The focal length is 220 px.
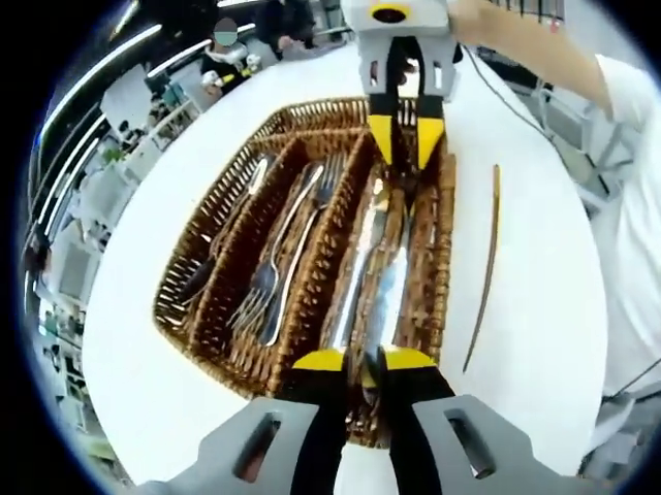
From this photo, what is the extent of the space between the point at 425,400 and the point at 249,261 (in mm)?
184

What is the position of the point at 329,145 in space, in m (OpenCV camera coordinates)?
(-0.028, -0.123, 0.224)

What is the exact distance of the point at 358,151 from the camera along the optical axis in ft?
0.629

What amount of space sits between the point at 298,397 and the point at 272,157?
0.269 meters

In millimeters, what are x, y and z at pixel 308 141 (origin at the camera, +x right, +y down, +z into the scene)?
(-53, -131, 225)

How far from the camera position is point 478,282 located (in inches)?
6.07

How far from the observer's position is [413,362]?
0.284ft

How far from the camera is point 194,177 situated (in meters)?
0.330

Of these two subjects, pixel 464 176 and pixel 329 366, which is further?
pixel 464 176

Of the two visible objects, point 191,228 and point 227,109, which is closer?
point 191,228

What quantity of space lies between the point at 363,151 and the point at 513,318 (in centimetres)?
20.4

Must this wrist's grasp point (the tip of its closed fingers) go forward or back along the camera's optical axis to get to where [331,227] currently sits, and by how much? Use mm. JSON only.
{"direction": "forward", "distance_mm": 38}

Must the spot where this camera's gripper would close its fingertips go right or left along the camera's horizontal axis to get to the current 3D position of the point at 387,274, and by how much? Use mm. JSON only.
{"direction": "right", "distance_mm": 29}

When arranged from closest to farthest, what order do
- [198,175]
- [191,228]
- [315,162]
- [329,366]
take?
[329,366], [191,228], [315,162], [198,175]

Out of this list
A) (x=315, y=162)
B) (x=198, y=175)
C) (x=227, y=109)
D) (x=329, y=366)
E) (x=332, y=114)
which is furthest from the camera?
(x=227, y=109)

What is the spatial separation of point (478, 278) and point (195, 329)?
0.750ft

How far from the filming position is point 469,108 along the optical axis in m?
0.286

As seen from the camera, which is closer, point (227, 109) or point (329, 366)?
point (329, 366)

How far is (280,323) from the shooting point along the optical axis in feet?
0.545

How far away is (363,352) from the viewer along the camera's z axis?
148 millimetres

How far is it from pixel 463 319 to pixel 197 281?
25.6cm

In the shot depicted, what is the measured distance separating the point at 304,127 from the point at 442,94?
239 mm

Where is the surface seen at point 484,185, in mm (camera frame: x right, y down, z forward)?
(144, -77, 202)

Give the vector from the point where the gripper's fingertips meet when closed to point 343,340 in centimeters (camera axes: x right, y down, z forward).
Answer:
(-0.6, 1.3, 2.9)

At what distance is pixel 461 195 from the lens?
7.91 inches

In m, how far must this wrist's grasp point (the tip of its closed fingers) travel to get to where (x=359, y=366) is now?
0.036

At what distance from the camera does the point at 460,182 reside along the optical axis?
0.686 feet
